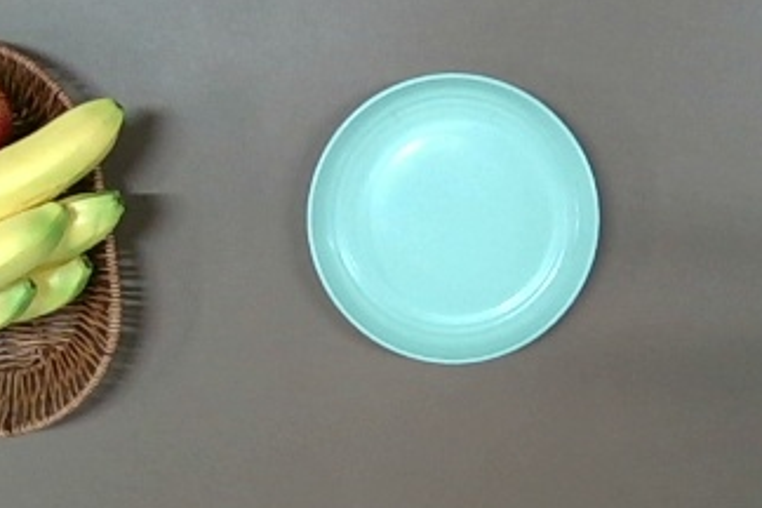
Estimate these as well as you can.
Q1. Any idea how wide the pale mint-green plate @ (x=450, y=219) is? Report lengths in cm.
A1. 20.1 cm

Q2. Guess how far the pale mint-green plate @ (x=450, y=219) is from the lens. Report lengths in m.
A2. 0.641 m

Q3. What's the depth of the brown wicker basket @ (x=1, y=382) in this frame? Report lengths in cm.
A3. 65.7 cm

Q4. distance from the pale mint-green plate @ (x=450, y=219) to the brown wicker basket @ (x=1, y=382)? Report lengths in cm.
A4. 34.6 cm

